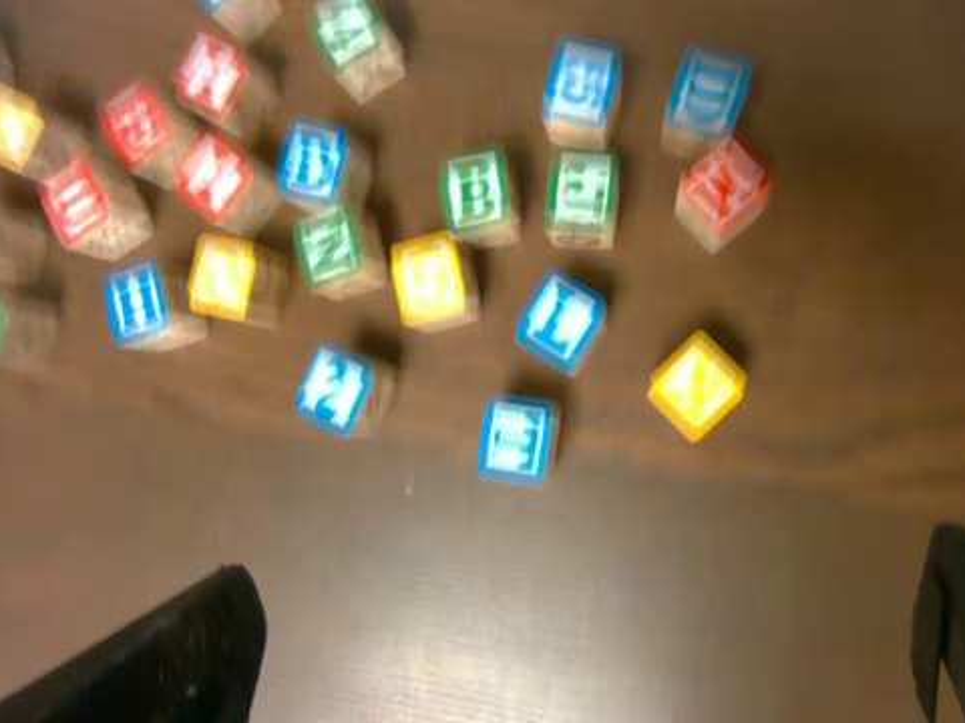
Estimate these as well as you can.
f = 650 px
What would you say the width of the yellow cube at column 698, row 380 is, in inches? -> About 1.5 inches.
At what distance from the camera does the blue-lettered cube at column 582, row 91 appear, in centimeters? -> About 29.6 centimeters.
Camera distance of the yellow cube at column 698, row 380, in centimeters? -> About 28.0 centimeters.
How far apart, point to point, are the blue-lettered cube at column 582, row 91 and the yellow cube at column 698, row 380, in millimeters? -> About 141 millimeters.
